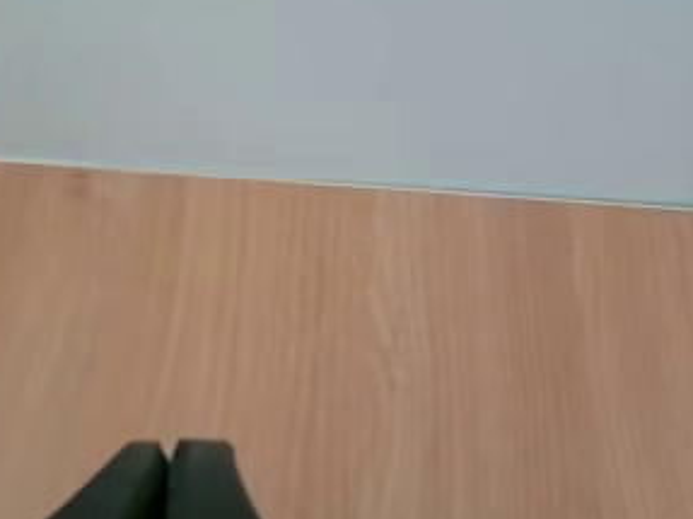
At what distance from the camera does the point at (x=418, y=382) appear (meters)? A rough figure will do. 0.36 meters or so.
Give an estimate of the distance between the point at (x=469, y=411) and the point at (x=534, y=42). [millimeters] Looks like 137 millimeters.
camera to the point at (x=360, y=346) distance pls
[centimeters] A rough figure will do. Close to 36 centimeters.
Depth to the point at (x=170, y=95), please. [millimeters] Depth: 374 millimeters.
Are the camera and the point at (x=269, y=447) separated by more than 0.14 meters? Yes
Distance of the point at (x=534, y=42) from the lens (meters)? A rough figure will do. Maybe 0.34 meters.
